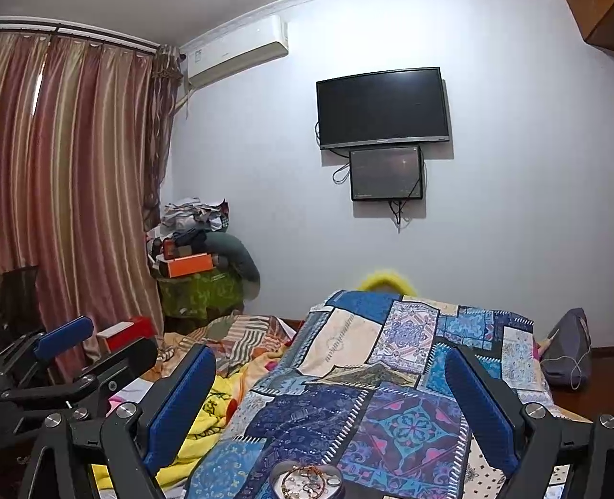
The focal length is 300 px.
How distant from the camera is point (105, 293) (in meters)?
1.598

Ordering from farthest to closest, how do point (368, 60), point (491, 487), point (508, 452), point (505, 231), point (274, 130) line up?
point (274, 130)
point (368, 60)
point (505, 231)
point (491, 487)
point (508, 452)

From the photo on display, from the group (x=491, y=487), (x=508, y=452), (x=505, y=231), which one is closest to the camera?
(x=508, y=452)

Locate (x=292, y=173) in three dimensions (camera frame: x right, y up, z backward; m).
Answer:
(-0.096, 0.475, -1.821)

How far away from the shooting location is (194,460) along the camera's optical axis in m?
0.481

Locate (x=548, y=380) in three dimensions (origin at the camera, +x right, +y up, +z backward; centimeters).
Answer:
(119.4, -63.5, -99.0)

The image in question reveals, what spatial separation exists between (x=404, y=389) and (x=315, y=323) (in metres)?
0.414

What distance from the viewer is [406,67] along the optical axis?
141.0 centimetres

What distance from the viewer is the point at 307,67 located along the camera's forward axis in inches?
65.33

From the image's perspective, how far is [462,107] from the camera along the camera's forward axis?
52.07 inches

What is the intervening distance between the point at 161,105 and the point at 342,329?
2266 millimetres

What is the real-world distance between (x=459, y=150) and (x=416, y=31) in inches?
31.71

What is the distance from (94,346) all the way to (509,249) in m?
2.479

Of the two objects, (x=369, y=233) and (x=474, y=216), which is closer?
(x=474, y=216)

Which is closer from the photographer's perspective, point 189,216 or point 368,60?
point 368,60

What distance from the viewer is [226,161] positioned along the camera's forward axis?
2021 mm

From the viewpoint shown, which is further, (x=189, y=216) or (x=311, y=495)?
(x=189, y=216)

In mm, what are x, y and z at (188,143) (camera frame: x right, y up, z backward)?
(-962, 866, -2158)

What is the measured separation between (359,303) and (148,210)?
1845mm

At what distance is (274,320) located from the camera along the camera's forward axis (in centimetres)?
128.3

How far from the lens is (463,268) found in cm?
147.1

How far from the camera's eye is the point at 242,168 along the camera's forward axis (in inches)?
77.69

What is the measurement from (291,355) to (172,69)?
2.430m
